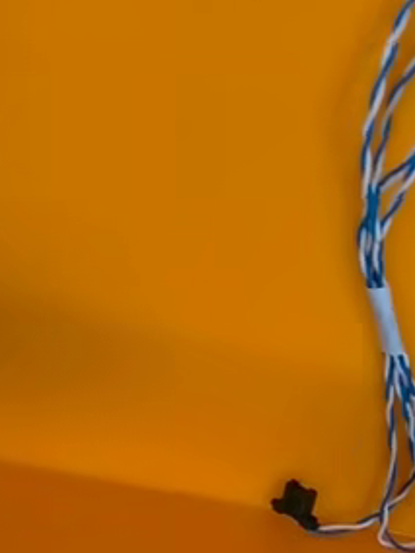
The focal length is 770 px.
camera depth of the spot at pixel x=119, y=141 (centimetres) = 17.0
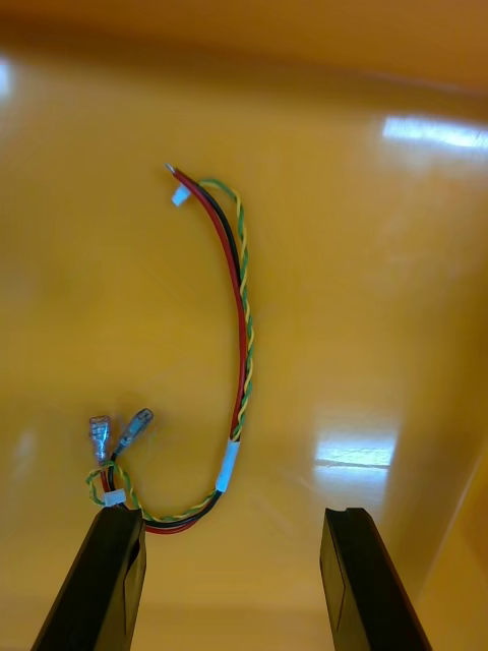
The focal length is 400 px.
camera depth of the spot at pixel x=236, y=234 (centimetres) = 12.6
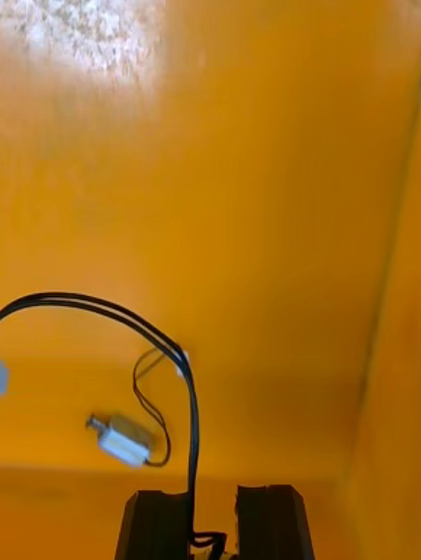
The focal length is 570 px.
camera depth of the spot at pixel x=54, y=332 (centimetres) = 22.8
